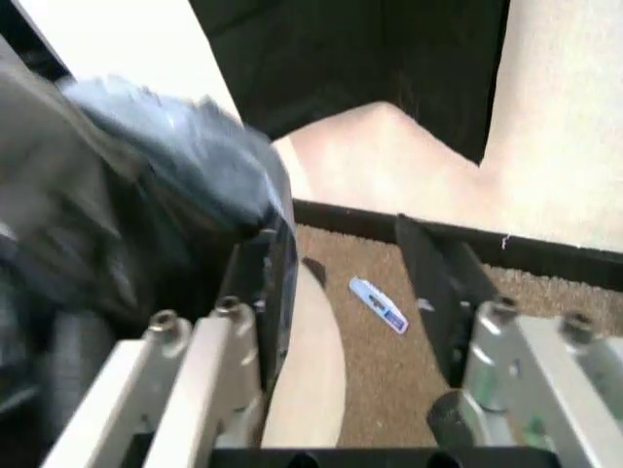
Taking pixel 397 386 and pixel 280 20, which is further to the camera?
pixel 397 386

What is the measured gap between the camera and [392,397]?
0.44 m

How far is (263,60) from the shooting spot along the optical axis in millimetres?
344

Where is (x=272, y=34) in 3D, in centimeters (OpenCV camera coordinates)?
(-3.6, -15.5, 32.5)

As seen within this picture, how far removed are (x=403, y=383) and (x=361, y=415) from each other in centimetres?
6.7

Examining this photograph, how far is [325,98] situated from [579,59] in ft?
0.77

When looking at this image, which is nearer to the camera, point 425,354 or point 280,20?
point 280,20

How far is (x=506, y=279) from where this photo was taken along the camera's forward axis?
435 mm

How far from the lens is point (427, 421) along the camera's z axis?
0.41 meters

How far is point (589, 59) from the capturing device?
0.851ft

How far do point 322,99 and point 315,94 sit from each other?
0.034 feet

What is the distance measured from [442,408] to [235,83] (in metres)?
0.39

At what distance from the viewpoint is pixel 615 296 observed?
380 millimetres

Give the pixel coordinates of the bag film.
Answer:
(166,165)

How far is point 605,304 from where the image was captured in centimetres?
38.0

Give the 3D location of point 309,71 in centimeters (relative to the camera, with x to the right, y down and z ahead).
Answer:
(0.2, -13.5, 35.0)

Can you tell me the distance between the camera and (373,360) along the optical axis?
1.532 feet
